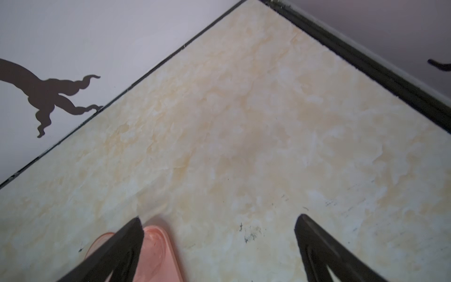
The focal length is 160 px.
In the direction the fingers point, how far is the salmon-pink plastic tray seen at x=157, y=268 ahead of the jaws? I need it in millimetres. 65 mm
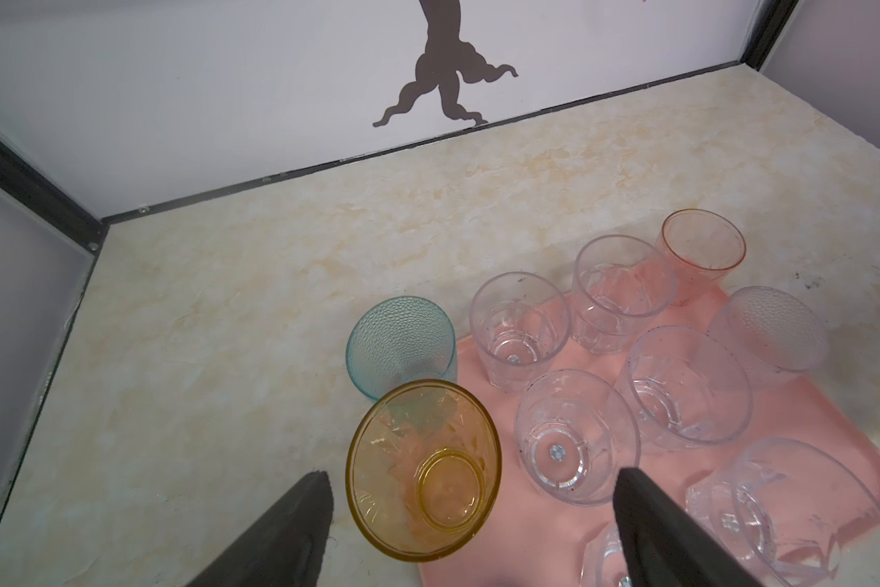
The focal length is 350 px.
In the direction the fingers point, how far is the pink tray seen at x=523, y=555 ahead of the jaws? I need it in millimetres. 96 mm
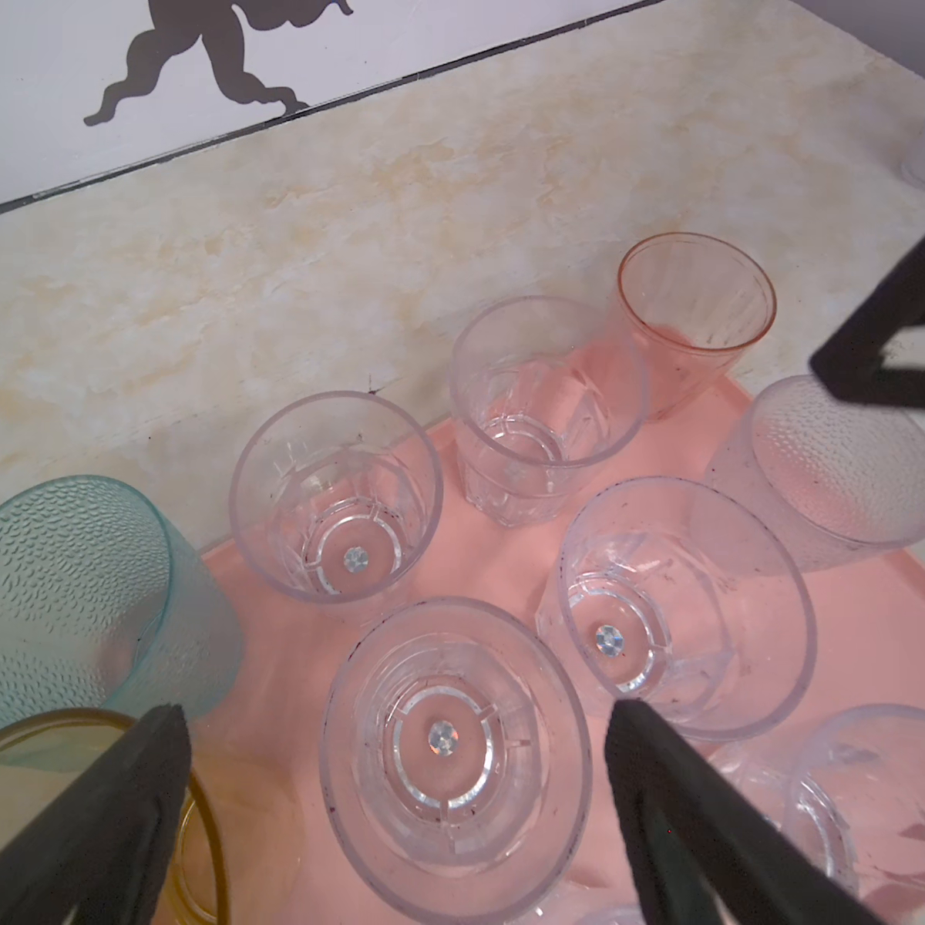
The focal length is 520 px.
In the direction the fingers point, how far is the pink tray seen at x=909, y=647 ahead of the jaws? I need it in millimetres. 115 mm
